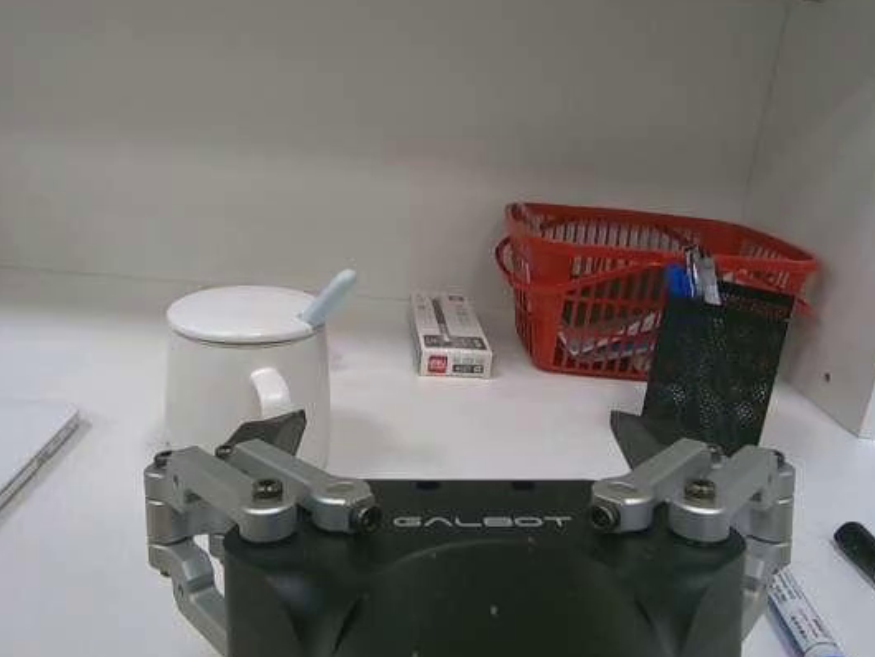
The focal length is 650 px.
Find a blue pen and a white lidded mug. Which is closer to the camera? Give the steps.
Blue pen: at (808, 618), depth ≈ 27.4 cm
White lidded mug: at (248, 354), depth ≈ 30.4 cm
Comparison: 27.4 < 30.4
Answer: blue pen
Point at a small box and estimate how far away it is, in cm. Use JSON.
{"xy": [449, 337], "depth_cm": 51.7}
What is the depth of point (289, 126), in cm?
60.9
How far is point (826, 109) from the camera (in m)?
0.52
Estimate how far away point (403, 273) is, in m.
0.65
